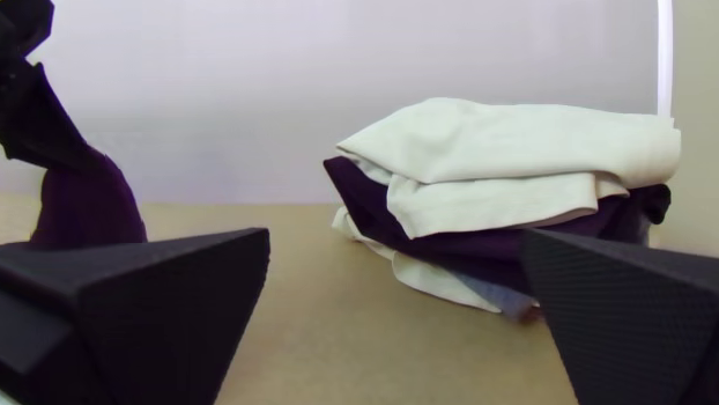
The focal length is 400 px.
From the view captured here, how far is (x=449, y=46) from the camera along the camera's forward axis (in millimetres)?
572

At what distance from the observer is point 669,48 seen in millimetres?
517

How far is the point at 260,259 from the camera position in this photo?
0.100 meters

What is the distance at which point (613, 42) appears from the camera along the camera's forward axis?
54.1 centimetres

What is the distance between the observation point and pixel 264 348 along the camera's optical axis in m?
0.290

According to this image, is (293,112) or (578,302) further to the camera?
(293,112)

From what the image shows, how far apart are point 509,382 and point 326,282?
7.83 inches

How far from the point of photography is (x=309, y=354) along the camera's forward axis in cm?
28.3

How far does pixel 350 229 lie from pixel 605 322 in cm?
37.5

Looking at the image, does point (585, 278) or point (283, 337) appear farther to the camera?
point (283, 337)

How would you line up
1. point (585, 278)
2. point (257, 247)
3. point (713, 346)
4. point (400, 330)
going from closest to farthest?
1. point (713, 346)
2. point (585, 278)
3. point (257, 247)
4. point (400, 330)

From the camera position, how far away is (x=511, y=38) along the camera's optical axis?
0.558 metres

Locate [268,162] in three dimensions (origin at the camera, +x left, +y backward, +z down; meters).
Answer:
(0.154, -0.658, -0.064)

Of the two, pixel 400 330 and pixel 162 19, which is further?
pixel 162 19

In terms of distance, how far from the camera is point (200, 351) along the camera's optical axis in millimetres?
74

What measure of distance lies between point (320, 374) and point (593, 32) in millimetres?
643

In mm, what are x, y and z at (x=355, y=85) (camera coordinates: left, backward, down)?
(8, -604, -183)

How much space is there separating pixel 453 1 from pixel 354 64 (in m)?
0.186

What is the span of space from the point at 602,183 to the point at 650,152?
39 mm

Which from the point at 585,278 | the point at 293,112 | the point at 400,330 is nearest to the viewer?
the point at 585,278

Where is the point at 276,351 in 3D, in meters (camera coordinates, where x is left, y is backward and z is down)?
(0.065, -0.287, 0.115)

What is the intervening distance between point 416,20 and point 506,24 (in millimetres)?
146

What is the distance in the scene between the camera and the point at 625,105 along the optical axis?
22.89 inches
